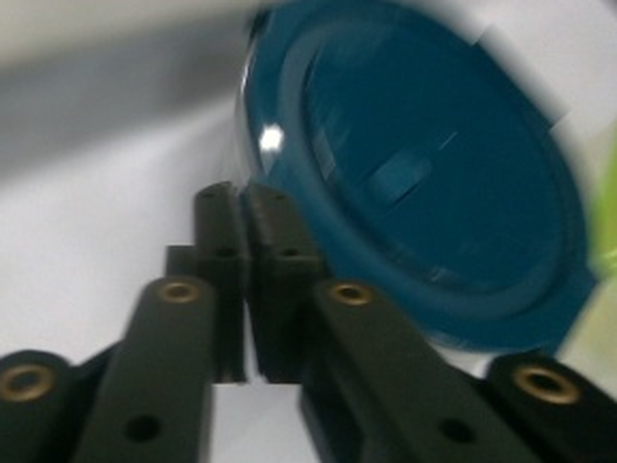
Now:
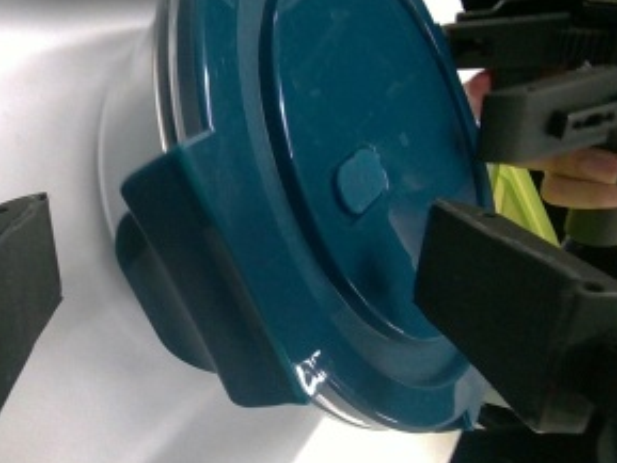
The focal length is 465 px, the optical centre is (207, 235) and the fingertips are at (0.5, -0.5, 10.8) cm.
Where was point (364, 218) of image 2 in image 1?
[402, 202]
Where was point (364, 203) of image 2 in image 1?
[401, 190]
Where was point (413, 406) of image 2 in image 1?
[481, 329]
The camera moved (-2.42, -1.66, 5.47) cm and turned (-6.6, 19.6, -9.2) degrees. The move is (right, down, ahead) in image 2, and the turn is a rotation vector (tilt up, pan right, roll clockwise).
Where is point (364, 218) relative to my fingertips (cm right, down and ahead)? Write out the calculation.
In image 1: (402, 202)
Lens distortion: small
Without the rotation = (402, 202) rotated by (6.6, -19.6, 9.2) degrees = (241, 169)
Disparity in x = 241 - 364 = -123 px
Pixels from centre = 241 - 207 = 34 px
Depth = (focal length * move right - pixels from centre * move ahead) / disparity = (465 * (-2.42) - 34 * 5.47) / (-123) = (-1125.3 - 185.98) / (-123) = -1311.28 / (-123) = 10.7 cm
Right of the camera = (x - centre x) * depth / focal length = (364 - 207) * 10.7 / 465 = 3.6 cm
Down from the camera = (y - centre y) * depth / focal length = (218 - 235) * 10.7 / 465 = -0.4 cm
Offset = (right, down, depth) - fingertips = (3.6, -0.4, 10.7) - (0.5, -0.5, 10.8) = (3.1, 0.1, -0.1) cm
Between the fingers? maybe
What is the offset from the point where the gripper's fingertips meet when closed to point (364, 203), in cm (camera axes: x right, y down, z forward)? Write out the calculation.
In image 1: (401, 190)
Lens distortion: small
Without the rotation = (401, 190) rotated by (6.6, -19.6, 9.2) degrees = (242, 158)
Disparity in x = 242 - 364 = -122 px
Pixels from centre = 242 - 207 = 35 px
Depth = (focal length * move right - pixels from centre * move ahead) / disparity = (465 * (-2.42) - 35 * 5.47) / (-122) = (-1125.3 - 191.45) / (-122) = -1316.75 / (-122) = 10.8 cm
Right of the camera = (x - centre x) * depth / focal length = (364 - 207) * 10.8 / 465 = 3.6 cm
Down from the camera = (y - centre y) * depth / focal length = (203 - 235) * 10.8 / 465 = -0.7 cm
Offset = (right, down, depth) - fingertips = (3.6, -0.7, 10.8) - (0.5, -0.5, 10.8) = (3.1, -0.2, 0.0) cm
Between the fingers? maybe
